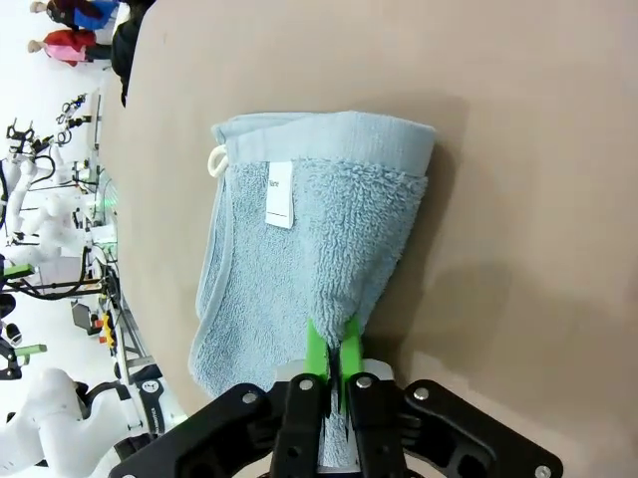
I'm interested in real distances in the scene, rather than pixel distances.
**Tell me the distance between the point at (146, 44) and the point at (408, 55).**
Roughly 568 millimeters

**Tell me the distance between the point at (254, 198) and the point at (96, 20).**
Roughly 4455 millimeters

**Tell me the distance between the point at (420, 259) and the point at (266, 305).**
Roughly 90 millimeters

